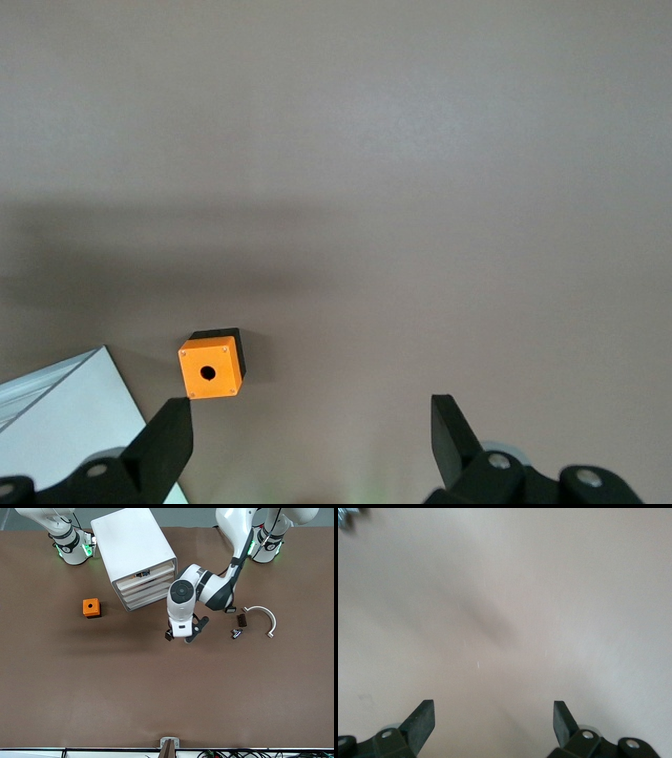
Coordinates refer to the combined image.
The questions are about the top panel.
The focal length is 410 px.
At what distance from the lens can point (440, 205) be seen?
57.1cm

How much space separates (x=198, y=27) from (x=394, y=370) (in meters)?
0.554

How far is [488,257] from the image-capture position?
588 millimetres

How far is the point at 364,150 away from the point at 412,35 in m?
0.158

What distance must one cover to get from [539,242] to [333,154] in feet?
1.054

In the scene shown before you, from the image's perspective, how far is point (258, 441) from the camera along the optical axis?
2.169ft

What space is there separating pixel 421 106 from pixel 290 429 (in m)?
0.531

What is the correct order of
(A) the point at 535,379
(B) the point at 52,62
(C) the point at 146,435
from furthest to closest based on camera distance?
(A) the point at 535,379
(B) the point at 52,62
(C) the point at 146,435

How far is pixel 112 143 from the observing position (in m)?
0.551

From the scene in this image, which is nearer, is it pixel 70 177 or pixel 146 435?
pixel 146 435

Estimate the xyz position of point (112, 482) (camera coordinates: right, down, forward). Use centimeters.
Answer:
(-5.6, 5.6, 9.9)

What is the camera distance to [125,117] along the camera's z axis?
0.544 meters

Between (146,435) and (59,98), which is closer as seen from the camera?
(146,435)

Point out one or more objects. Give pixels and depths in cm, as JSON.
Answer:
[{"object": "cabinet", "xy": [63, 420], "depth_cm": 49.2}]

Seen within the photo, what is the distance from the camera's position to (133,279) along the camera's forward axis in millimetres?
596

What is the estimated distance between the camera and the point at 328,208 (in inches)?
22.52

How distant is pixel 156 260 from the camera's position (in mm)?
590

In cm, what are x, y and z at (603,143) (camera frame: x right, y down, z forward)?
(36.1, -15.1, 55.0)
